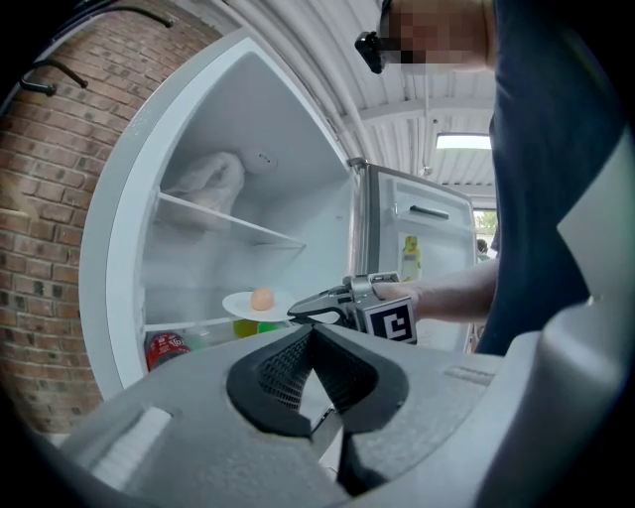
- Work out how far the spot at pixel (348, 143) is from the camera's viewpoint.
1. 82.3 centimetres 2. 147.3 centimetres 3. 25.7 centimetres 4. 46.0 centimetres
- 2
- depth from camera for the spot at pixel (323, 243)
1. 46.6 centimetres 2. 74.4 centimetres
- 1
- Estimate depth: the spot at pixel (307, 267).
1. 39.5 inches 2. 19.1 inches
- 2
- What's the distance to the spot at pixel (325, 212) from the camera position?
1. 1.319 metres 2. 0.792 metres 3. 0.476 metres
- 3
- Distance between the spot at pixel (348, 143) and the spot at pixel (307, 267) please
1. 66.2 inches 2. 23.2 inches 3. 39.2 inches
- 1
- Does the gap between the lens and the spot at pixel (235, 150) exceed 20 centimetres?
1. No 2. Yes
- 2
